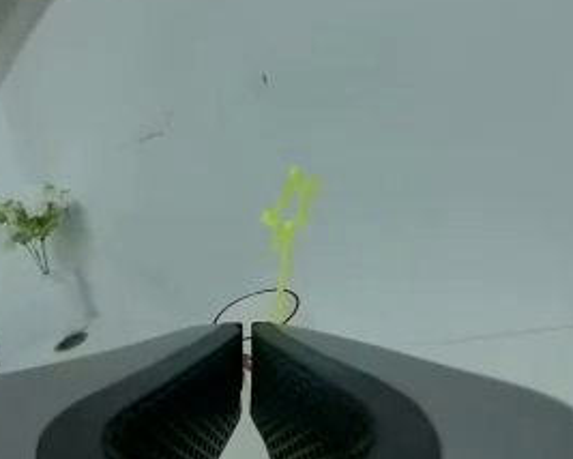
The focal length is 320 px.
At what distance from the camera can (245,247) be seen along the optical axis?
35.2 centimetres

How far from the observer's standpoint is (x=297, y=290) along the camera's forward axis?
1.116 feet

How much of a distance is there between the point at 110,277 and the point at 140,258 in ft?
0.389

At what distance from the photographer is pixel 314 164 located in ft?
0.921

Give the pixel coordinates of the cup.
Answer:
[258,314]

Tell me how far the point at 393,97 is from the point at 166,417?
243 millimetres

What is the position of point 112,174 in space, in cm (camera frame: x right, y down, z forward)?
(-24.9, -7.3, 41.8)

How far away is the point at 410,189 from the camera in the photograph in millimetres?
254

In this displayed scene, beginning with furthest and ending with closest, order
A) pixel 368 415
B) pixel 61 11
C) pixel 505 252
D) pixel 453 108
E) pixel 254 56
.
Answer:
pixel 61 11
pixel 254 56
pixel 505 252
pixel 453 108
pixel 368 415

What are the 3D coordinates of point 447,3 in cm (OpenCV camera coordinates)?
(12.1, -15.4, 18.6)

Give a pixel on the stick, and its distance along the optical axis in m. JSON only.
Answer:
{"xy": [290, 217], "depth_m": 0.311}

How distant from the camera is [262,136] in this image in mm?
293

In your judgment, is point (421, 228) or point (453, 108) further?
point (421, 228)

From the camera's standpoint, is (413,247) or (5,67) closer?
(413,247)

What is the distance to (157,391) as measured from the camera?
2.59 inches

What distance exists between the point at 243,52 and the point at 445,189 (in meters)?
0.212

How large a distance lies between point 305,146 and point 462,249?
15.6 cm

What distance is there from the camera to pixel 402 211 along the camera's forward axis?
0.263 meters

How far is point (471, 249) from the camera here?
0.250 meters
